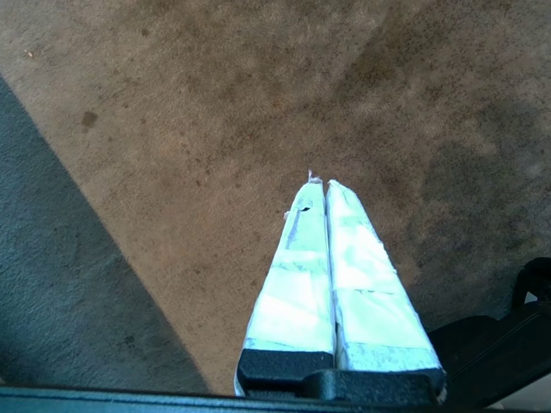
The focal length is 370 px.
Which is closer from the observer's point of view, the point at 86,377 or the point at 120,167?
the point at 120,167

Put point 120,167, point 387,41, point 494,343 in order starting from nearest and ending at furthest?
point 494,343, point 387,41, point 120,167

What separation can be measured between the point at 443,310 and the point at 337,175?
0.832 ft

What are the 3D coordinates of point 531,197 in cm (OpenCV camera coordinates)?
(35.1, -1.3, 49.3)

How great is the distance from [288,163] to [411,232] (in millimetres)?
198

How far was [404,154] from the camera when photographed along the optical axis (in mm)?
495

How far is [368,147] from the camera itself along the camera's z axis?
496mm

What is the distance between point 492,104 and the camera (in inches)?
18.71

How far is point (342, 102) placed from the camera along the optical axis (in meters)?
0.49

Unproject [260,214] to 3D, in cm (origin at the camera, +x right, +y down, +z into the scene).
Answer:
(-2.0, 1.2, 52.3)

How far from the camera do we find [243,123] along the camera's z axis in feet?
1.65

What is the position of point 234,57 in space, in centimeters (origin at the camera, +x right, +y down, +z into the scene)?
(-5.3, -19.4, 48.8)

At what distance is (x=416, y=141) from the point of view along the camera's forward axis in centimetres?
49.1

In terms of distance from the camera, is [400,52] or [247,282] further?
[247,282]

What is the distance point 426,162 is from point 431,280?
17.0 centimetres

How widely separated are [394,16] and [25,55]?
486 millimetres

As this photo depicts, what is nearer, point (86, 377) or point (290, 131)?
point (290, 131)

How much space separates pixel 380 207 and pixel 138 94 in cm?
36.2

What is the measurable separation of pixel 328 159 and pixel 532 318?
0.29m

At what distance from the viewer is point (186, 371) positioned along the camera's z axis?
575 millimetres

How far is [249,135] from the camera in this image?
0.50 m

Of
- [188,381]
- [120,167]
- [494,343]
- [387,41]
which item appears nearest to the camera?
[494,343]

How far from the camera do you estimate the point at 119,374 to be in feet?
1.91
